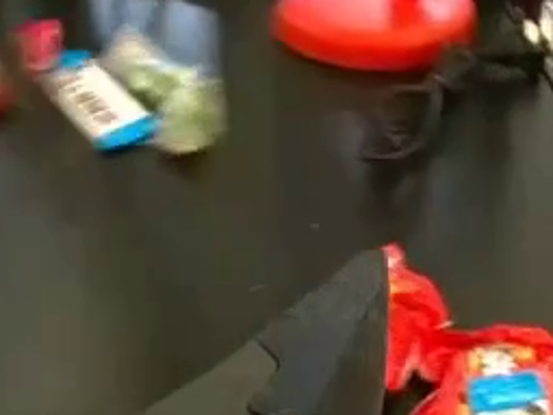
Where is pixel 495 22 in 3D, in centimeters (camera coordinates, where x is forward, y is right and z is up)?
(49.8, 16.3, 13.7)

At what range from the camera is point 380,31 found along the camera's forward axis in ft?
1.464

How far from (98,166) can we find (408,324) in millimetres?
192

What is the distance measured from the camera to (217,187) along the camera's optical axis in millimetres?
372

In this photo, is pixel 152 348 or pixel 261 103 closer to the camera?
pixel 152 348

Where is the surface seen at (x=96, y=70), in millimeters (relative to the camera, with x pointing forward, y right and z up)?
(434, -104, 82)

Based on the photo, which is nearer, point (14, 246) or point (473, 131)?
point (14, 246)

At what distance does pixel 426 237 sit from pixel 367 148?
2.87 inches

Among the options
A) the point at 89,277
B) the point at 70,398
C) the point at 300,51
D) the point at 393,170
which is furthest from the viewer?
the point at 300,51

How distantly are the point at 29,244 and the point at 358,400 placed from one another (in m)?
0.292

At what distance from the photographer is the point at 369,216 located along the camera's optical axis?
1.165 ft

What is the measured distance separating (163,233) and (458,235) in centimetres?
14.3

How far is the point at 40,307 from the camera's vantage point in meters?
0.317

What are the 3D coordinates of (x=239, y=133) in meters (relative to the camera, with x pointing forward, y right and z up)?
(0.404, -0.019, 0.042)

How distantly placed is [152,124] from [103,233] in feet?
0.261

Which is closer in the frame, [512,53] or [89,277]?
[89,277]

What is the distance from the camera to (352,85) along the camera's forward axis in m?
0.440

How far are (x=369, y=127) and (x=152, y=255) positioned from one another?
149 millimetres

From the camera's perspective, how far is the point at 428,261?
13.08 inches

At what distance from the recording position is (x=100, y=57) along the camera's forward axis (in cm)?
45.8

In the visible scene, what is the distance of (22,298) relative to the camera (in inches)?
12.64

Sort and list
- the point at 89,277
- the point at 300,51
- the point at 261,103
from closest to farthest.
the point at 89,277 < the point at 261,103 < the point at 300,51

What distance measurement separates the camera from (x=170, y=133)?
15.38 inches
